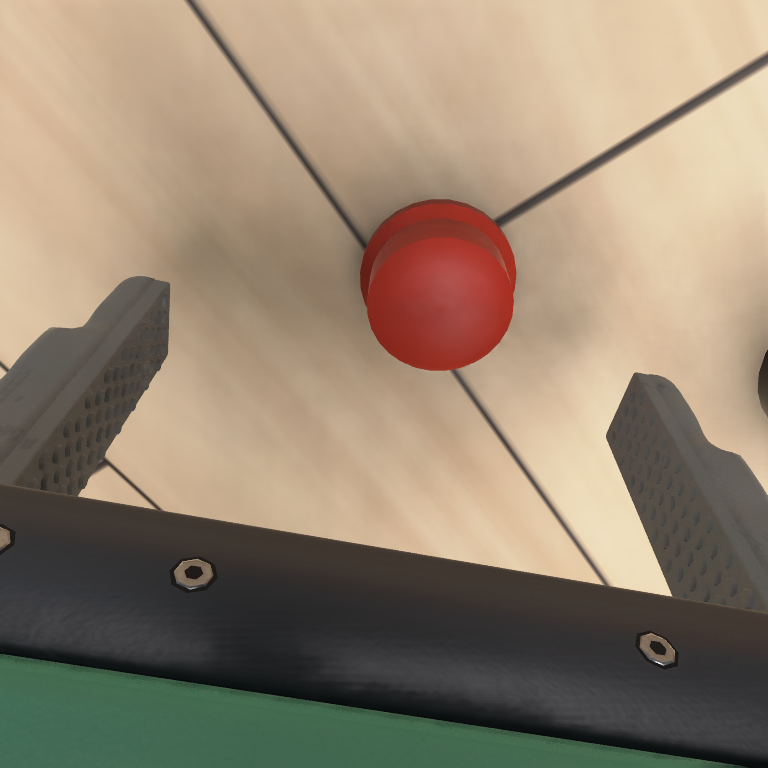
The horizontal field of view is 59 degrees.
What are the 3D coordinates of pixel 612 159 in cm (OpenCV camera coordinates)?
(5.9, -5.8, 17.6)

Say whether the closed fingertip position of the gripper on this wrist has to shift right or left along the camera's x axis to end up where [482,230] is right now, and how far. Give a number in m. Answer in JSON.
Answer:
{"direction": "right", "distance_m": 0.022}

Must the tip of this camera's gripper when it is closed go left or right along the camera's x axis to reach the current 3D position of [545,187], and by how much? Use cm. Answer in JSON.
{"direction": "right", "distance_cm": 3.9}

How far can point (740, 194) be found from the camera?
7.07 inches

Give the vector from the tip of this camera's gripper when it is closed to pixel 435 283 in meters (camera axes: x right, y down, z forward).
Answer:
(0.009, -0.020, 0.003)

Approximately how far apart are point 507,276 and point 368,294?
36mm

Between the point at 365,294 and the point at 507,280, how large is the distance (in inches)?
1.68

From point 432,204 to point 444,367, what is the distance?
0.04m

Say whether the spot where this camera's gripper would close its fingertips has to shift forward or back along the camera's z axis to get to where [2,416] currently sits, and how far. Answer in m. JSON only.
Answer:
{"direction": "back", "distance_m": 0.061}

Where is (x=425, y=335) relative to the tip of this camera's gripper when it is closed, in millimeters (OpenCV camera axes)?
(7, -7, 11)

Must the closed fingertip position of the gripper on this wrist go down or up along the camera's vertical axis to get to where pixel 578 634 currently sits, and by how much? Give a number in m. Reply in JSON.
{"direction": "down", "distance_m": 0.032}

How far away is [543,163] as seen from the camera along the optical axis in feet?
0.58

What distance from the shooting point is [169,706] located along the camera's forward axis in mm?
57

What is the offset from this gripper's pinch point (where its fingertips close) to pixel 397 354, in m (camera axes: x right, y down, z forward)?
(0.000, -0.003, 0.017)

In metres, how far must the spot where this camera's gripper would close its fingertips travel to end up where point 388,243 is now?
0.04

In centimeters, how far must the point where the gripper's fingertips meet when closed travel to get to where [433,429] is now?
6.3

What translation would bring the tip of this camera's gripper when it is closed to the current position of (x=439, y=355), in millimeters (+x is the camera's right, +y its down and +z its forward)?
(11, -2, 14)

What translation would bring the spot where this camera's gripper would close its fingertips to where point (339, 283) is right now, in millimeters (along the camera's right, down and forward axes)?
(-17, -24, 32)

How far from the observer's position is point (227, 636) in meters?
0.07

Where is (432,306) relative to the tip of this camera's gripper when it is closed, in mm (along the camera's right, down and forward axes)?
(8, -14, 7)
